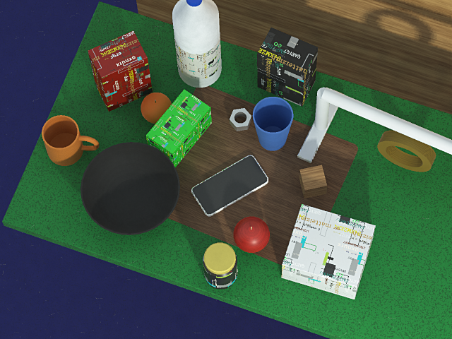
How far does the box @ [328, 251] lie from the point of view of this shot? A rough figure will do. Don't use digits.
Two hundred ninety-five centimetres
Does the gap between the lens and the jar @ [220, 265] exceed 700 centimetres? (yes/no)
No
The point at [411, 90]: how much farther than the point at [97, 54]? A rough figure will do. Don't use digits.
Forty-nine centimetres
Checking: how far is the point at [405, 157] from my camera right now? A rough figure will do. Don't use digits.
Three hundred five centimetres
